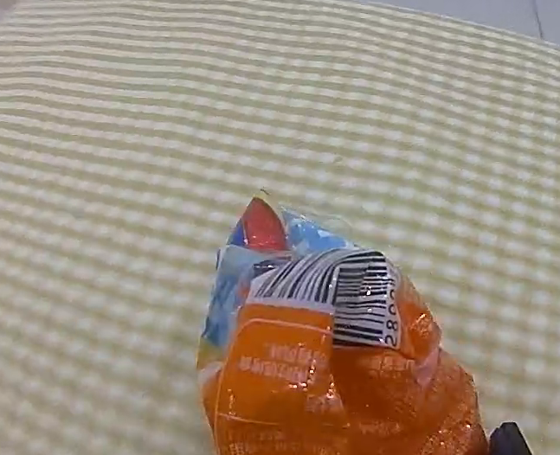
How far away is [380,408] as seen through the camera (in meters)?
0.08

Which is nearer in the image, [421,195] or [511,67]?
[421,195]

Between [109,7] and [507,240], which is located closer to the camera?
[507,240]

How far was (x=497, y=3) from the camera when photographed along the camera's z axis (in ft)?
3.47

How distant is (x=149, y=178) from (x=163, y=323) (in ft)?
0.23

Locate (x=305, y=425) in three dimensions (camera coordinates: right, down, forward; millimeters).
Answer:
(3, 29, 76)

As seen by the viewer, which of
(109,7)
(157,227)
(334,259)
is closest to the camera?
(334,259)

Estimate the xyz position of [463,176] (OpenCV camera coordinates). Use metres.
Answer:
(0.074, -0.022, 0.208)

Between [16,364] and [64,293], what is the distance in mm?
34

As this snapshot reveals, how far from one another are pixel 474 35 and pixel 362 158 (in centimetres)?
11.4

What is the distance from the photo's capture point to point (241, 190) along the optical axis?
0.702 ft

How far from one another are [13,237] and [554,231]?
22.8 cm

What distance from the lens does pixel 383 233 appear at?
0.20m

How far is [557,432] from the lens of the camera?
14.6 centimetres

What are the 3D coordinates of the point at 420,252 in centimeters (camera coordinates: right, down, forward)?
(5.1, 0.9, 18.9)

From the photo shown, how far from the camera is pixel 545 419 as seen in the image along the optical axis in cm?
14.8

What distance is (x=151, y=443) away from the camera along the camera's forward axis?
0.16 m

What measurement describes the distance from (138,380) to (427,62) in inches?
7.73

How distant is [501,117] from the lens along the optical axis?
0.23m

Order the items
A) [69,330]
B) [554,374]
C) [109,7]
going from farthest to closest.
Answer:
[109,7] → [69,330] → [554,374]

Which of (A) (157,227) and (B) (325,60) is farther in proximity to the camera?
(B) (325,60)

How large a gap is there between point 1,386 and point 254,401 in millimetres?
148

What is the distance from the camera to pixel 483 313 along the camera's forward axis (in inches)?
6.79
